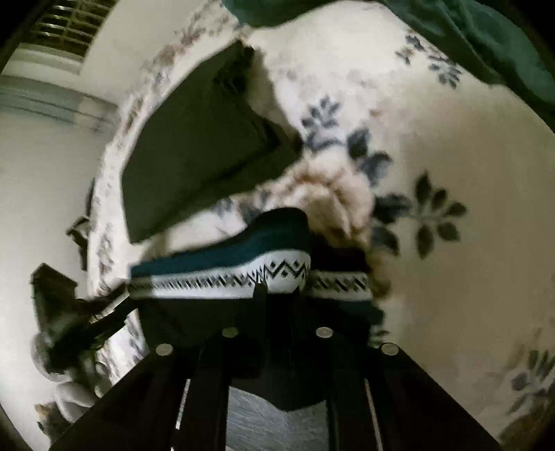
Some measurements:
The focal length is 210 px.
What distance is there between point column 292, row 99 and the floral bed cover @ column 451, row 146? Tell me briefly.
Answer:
Somewhere around 0.15 m.
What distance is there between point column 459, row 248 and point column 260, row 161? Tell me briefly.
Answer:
Somewhere around 0.17 m.
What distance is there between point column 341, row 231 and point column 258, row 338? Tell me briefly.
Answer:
Somewhere around 0.10 m.
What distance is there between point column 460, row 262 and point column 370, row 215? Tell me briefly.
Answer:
Somewhere around 0.07 m.
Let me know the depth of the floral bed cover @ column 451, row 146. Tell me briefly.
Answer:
Roughly 0.11 m.
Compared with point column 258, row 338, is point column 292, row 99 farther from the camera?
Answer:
Yes.
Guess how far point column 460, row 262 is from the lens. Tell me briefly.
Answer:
Roughly 0.10 m.
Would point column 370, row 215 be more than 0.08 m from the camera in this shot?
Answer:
Yes.
